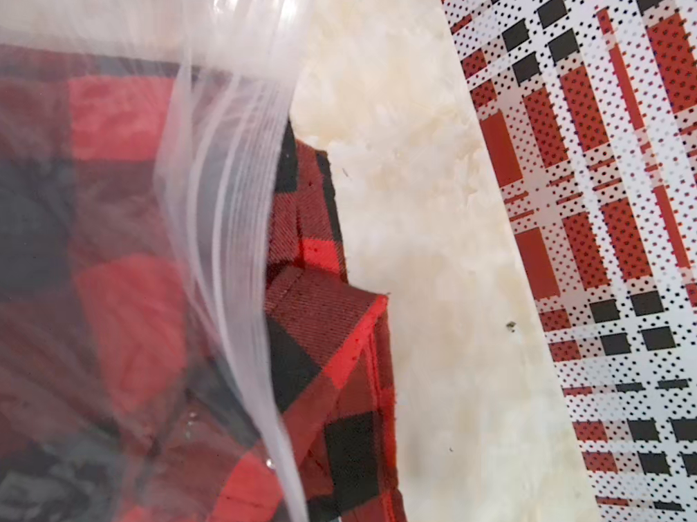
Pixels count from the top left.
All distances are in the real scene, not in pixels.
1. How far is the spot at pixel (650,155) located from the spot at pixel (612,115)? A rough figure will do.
0.04 meters
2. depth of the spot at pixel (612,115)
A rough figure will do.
0.43 meters
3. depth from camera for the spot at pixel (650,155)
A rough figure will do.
0.42 meters
